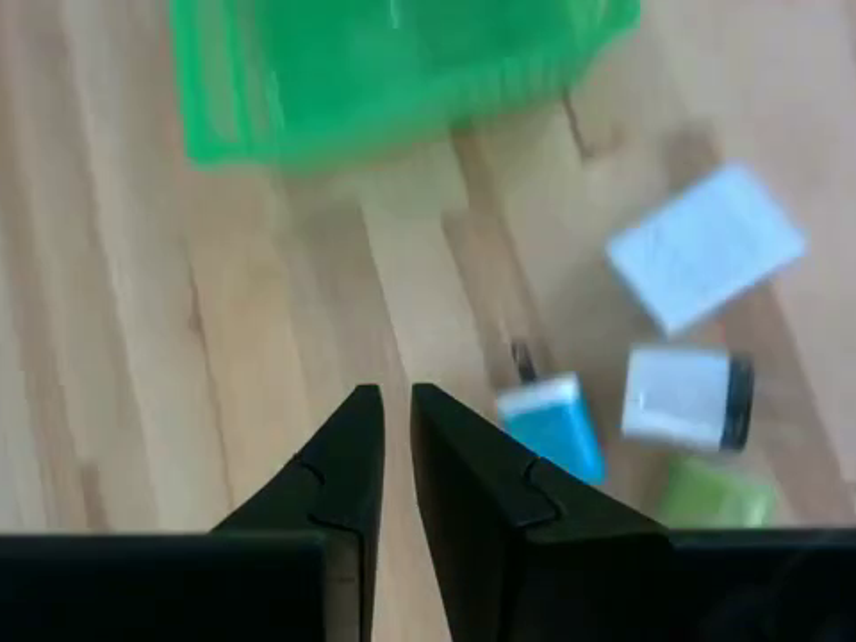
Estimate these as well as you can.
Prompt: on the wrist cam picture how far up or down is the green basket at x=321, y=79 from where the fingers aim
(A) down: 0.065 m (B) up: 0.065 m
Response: (B)

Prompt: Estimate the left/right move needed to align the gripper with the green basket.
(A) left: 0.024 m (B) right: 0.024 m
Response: (A)

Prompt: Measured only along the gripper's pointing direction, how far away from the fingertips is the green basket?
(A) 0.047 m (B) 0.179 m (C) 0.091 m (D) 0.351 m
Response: (B)

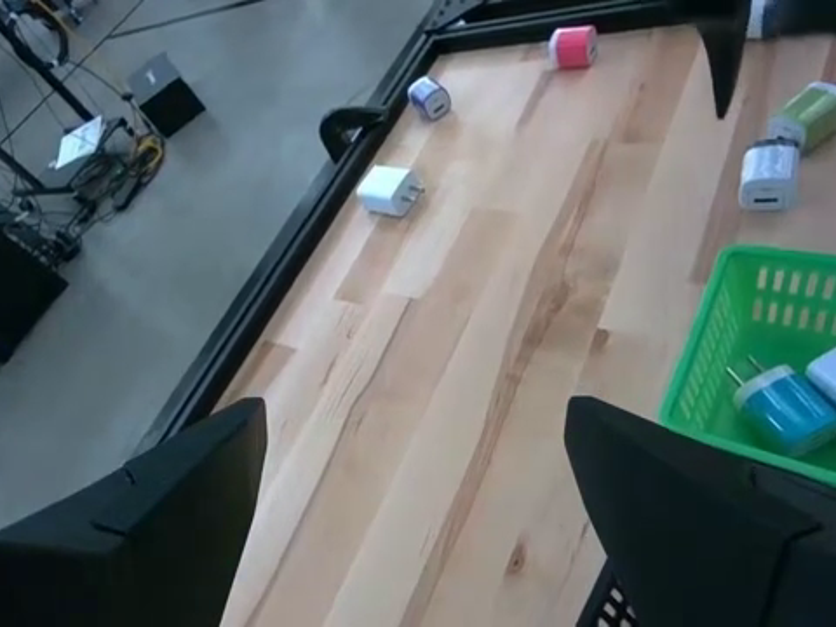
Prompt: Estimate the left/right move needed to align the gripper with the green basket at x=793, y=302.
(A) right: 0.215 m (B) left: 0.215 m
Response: (A)

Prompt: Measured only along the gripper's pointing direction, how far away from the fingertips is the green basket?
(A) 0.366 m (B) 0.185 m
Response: (B)

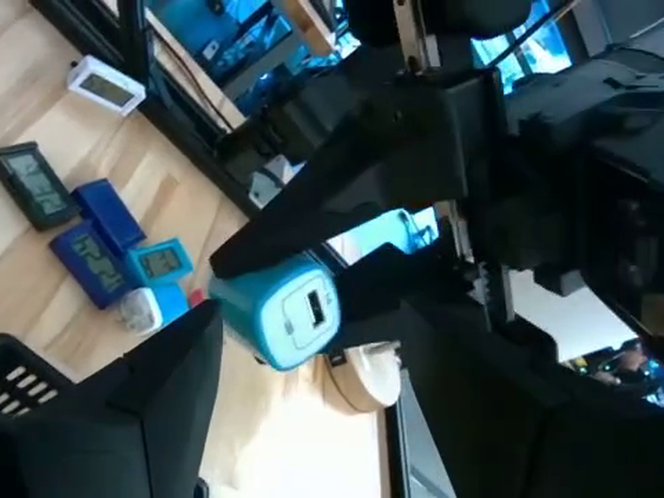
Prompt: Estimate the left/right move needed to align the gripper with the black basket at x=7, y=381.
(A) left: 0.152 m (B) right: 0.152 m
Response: (A)

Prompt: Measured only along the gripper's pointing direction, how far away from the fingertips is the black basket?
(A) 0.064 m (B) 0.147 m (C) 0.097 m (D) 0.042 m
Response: (C)

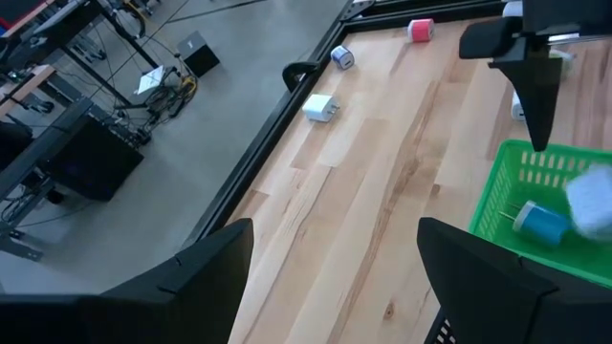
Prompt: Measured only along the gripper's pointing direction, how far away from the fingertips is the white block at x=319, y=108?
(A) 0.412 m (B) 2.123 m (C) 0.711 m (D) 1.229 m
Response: (A)

